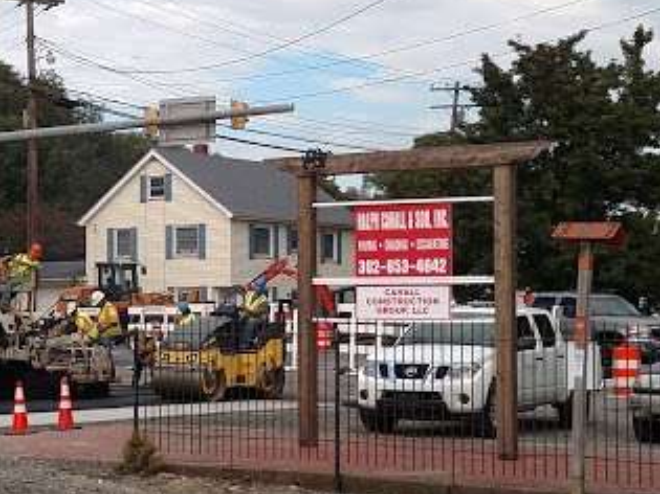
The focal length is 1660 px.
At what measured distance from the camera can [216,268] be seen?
64.6m

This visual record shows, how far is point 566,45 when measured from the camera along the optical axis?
4892 centimetres

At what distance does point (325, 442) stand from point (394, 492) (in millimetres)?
3324

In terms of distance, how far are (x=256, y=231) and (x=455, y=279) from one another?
48756 mm

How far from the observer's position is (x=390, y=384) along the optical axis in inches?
768

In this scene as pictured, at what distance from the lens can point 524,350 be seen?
20.9 m

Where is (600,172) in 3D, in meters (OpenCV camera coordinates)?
(7.42, -2.05, 47.44)

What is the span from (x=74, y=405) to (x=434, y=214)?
37.8ft

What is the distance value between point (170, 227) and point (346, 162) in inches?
1869

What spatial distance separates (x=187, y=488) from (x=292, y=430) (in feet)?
13.3

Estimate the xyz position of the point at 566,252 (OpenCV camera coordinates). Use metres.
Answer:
(6.49, 0.16, 47.27)

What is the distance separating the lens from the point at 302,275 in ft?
59.6

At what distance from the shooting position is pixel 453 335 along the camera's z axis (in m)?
19.9

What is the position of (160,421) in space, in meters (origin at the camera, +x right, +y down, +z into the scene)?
(-2.04, 2.10, 19.87)

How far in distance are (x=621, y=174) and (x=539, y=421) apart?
86.1 ft

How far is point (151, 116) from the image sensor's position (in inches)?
1293

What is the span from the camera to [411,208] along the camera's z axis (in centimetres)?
1734

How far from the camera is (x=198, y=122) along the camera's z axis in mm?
32429
